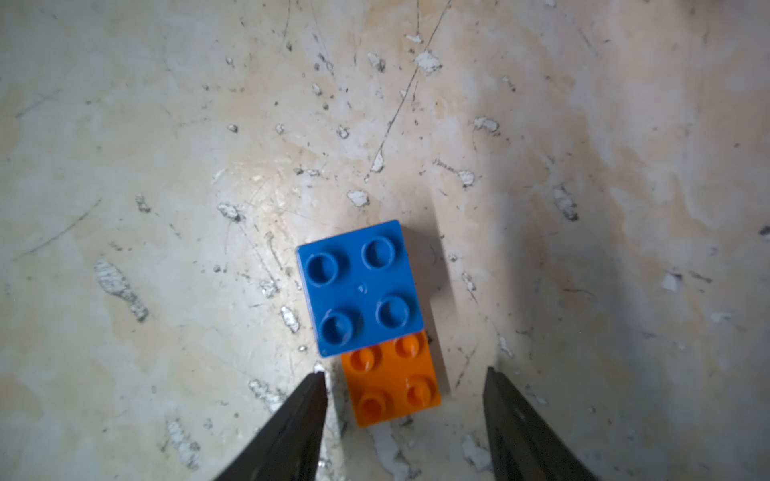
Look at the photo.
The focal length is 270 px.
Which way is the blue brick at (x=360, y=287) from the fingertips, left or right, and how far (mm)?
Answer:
Something like 11 millimeters left.
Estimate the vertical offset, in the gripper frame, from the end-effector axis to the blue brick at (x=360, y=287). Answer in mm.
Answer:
Move 35 millimeters up.
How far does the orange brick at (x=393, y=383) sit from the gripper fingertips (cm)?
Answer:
0.4 centimeters, roughly.
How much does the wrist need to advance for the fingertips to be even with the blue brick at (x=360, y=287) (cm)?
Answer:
Still 0.8 centimeters.
